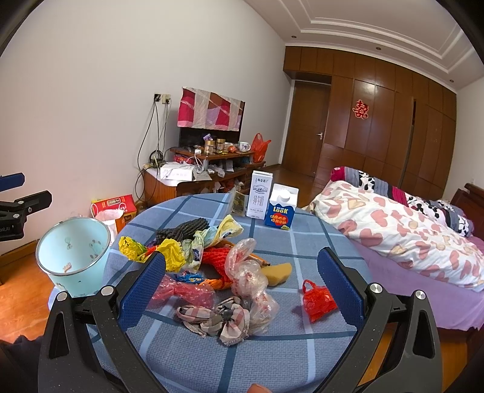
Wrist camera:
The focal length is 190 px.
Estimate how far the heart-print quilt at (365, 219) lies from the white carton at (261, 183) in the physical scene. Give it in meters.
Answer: 0.595
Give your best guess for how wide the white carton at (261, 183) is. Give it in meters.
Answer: 0.054
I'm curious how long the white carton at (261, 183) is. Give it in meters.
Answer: 0.135
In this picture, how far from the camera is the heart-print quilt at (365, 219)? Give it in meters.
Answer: 0.727
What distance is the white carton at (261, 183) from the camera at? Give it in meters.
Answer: 0.495
